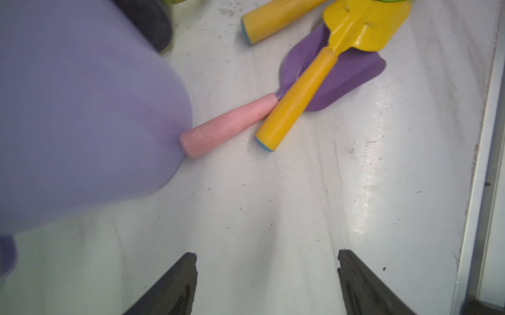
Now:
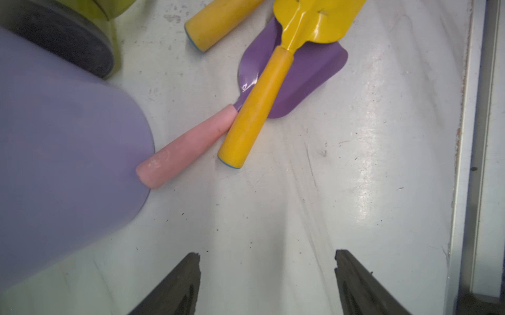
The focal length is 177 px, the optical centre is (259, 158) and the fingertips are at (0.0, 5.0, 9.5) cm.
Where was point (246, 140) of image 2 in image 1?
[284, 125]
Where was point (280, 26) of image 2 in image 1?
[327, 31]
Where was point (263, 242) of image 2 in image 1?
[282, 226]
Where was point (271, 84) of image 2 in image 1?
[314, 79]
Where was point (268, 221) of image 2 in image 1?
[290, 207]
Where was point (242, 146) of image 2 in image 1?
[280, 131]
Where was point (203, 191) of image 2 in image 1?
[232, 170]
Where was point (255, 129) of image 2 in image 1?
[293, 117]
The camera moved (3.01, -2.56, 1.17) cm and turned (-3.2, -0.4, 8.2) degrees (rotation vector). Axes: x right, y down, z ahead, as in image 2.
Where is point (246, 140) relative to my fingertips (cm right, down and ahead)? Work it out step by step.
In image 1: (284, 125)
Lens distortion: small
Corrected for the turn = (284, 125) rotated by (3.2, 0.4, -8.2) degrees = (280, 111)
Shift in x = 280 - 246 = 34 px
Pixels from centre = 280 - 259 = 21 px
Depth = (focal length × move right - pixels from centre × move ahead) / shift = (177 × 3.01 - 21 × 1.17) / 34 = (532.77 - 24.57) / 34 = 508.2 / 34 = 14.9 cm
Right of the camera = (x - centre x) × depth / focal length = (246 - 259) × 14.9 / 177 = -1.1 cm
Down from the camera = (y - centre y) × depth / focal length = (140 - 158) × 14.9 / 177 = -1.5 cm
From the fingertips = (right, down, depth) - fingertips = (-1.1, -1.5, 14.9) - (0.0, 5.0, 9.5) = (-1.1, -6.5, 5.4) cm
Between the fingers? no
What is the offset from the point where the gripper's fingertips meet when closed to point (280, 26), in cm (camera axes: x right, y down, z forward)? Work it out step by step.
In image 1: (327, 31)
Lens distortion: small
Corrected for the turn = (327, 31) rotated by (3.2, 0.4, -8.2) degrees = (311, 6)
Shift in x = 311 - 280 = 31 px
Pixels from centre = 311 - 259 = 52 px
Depth = (focal length × move right - pixels from centre × move ahead) / shift = (177 × 3.01 - 52 × 1.17) / 31 = (532.77 - 60.84) / 31 = 471.93 / 31 = 15.2 cm
Right of the camera ≈ 1.7 cm
Down from the camera ≈ -10.7 cm
From the fingertips = (right, down, depth) - fingertips = (1.7, -10.7, 15.2) - (0.0, 5.0, 9.5) = (1.7, -15.7, 5.7) cm
Between the fingers? no
